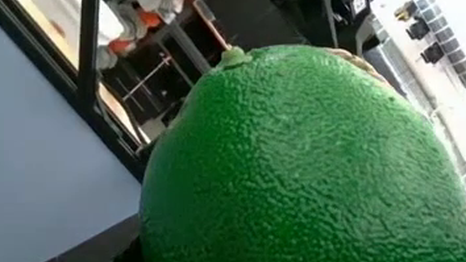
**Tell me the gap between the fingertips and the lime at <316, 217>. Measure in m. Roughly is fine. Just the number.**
0.05

